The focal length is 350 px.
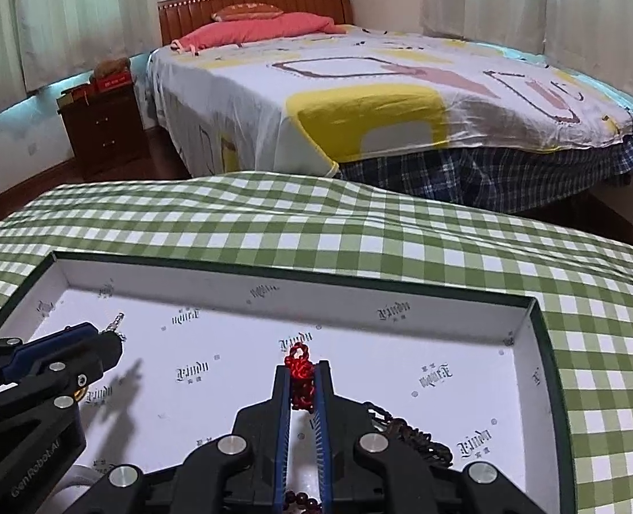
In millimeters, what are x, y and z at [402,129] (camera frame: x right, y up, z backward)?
(106, 157, -404)

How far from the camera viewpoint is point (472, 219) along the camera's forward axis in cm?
31.4

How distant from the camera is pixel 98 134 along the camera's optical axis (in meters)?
1.63

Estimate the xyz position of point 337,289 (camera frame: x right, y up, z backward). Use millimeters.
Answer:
(11, -17, -182)

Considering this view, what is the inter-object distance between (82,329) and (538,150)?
0.71 metres

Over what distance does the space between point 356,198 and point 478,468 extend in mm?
303

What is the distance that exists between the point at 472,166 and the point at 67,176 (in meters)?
2.23

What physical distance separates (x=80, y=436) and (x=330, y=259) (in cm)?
18.0

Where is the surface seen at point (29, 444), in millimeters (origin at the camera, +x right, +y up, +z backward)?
(-74, -47, -58)

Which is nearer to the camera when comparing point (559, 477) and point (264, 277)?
point (559, 477)

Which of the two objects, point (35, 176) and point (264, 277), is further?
point (35, 176)

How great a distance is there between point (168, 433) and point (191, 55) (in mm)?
1541

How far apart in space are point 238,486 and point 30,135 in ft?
8.38

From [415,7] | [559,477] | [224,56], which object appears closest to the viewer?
[559,477]

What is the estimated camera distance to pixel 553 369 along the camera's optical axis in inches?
4.97

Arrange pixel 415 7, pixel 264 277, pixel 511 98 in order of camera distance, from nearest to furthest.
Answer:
pixel 264 277
pixel 511 98
pixel 415 7

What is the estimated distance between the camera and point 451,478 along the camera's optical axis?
6.1 centimetres

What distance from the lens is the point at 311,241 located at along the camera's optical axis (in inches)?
9.50

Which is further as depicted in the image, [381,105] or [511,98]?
[511,98]

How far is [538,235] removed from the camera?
293 mm

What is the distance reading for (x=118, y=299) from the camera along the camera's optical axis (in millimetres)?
217

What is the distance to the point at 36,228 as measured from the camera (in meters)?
0.31

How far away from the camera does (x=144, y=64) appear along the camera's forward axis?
175.6 centimetres
